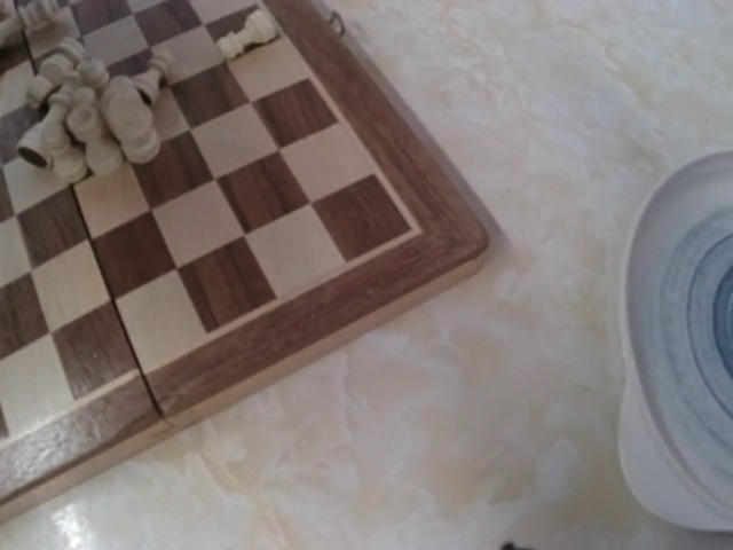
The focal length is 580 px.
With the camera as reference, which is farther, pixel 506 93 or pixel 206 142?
pixel 506 93

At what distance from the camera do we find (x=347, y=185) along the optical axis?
24.0 cm

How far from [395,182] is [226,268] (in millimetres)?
78

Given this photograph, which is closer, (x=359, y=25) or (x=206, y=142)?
(x=206, y=142)

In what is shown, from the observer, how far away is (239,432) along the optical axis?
224 millimetres

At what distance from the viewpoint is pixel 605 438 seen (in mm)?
223

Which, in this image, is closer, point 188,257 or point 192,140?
point 188,257

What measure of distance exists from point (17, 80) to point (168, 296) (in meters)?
0.156

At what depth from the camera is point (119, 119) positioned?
0.722 feet

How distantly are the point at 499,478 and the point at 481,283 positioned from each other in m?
0.082

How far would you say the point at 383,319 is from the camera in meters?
0.233

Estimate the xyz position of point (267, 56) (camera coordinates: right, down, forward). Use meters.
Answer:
(-0.045, -0.105, 0.269)

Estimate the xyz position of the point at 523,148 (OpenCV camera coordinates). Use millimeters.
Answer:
(80, -62, 278)

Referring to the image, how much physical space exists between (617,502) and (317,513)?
0.389ft

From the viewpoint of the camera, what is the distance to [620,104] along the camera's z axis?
0.290 metres

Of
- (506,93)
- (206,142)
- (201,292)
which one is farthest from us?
(506,93)

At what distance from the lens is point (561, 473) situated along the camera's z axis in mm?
218

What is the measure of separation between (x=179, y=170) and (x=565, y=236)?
0.174m

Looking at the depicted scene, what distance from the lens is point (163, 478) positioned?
21.7 cm

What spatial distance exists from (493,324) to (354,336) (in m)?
0.059

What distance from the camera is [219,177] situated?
0.242 metres

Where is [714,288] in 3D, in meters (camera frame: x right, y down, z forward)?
(0.158, 0.006, 0.238)

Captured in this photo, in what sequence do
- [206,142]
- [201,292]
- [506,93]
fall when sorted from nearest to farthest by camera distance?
[201,292] < [206,142] < [506,93]
